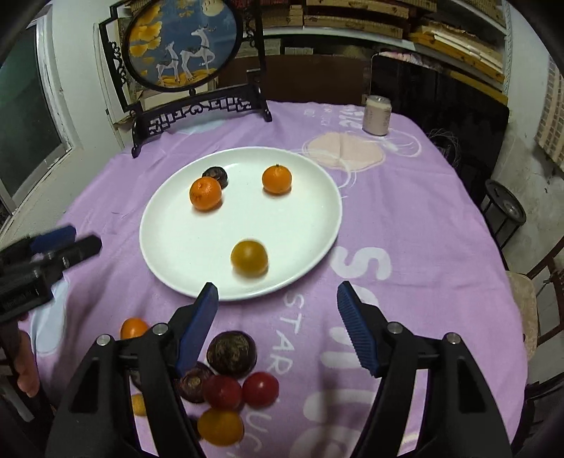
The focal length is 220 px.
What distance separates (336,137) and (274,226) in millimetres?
281

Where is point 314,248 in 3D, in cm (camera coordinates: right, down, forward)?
(3.6, 1.8, 22.1)

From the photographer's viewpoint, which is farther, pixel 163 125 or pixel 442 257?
pixel 163 125

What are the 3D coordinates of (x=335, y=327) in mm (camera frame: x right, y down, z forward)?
(52, 90, 183)

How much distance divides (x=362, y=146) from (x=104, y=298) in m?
0.509

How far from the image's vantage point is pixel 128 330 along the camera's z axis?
0.153m

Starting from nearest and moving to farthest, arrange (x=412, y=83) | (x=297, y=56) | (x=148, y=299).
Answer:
(x=148, y=299) → (x=297, y=56) → (x=412, y=83)

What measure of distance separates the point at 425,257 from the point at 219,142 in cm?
43.6

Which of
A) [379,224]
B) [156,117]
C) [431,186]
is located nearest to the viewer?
[379,224]

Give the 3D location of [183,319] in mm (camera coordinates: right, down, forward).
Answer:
(-40, 37, 79)

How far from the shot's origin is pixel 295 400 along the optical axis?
14.1 centimetres

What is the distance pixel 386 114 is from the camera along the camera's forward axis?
1.305 feet

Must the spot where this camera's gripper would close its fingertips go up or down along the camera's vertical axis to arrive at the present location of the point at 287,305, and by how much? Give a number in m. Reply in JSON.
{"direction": "down", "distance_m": 0.037}

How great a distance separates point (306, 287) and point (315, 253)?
37 millimetres

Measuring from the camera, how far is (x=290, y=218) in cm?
26.9

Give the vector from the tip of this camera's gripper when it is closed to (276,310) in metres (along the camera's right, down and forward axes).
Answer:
(-0.003, 0.041, 0.071)

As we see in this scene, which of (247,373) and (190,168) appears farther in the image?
(190,168)

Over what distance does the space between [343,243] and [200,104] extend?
518mm

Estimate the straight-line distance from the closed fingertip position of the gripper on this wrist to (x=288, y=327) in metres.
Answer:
0.079

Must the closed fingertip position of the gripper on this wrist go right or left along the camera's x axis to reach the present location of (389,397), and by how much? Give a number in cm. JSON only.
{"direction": "right", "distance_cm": 3.0}

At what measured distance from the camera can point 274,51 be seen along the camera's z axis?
90.2cm

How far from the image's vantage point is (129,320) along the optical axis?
162 mm

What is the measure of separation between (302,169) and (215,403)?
0.984ft

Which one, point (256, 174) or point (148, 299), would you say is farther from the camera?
point (256, 174)

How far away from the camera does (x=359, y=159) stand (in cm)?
36.0

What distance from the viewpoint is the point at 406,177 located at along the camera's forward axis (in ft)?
1.048

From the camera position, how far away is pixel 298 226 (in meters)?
0.259
